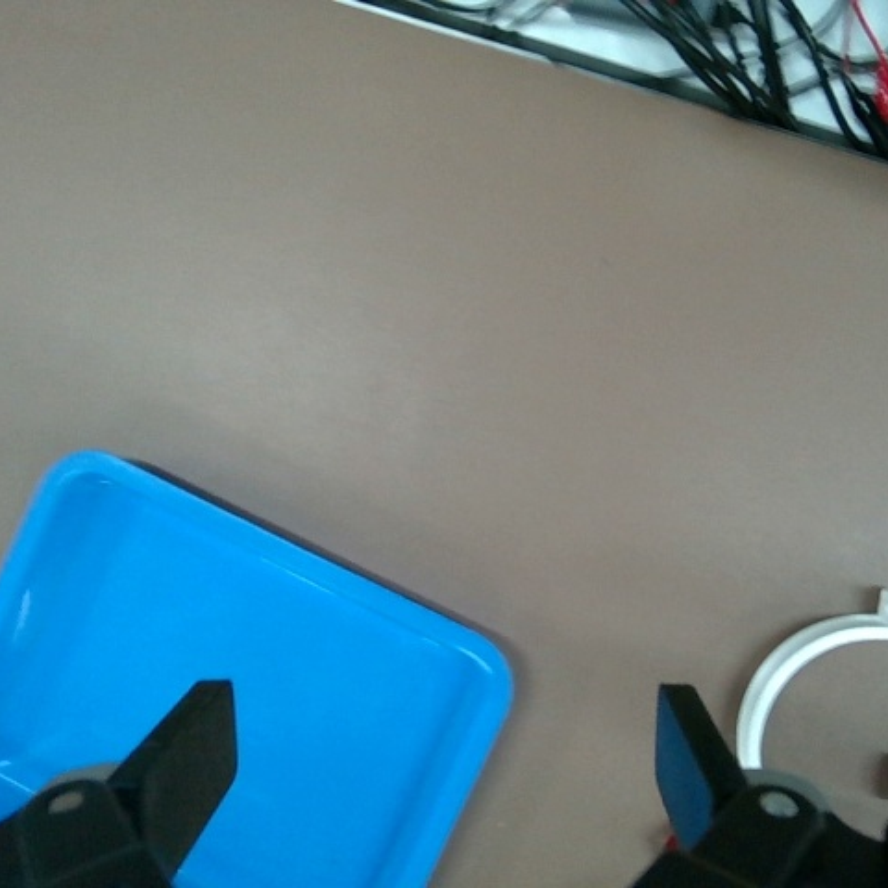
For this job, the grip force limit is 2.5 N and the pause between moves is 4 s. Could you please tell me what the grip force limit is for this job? The grip force limit is 2.5 N.
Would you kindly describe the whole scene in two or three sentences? A shiny blue tray with rounded corners sits at the lower left of a plain, brownish surface, with a white curved object partly visible at the right edge. Two dark gripper fingers reach in from the bottom corners. At the top right, a bundle of black cables and a bit of red wire lie in or on something white with a dark edge.
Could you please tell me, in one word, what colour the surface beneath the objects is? Beige
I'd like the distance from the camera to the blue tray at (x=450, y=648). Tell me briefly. 47.3 cm or so.
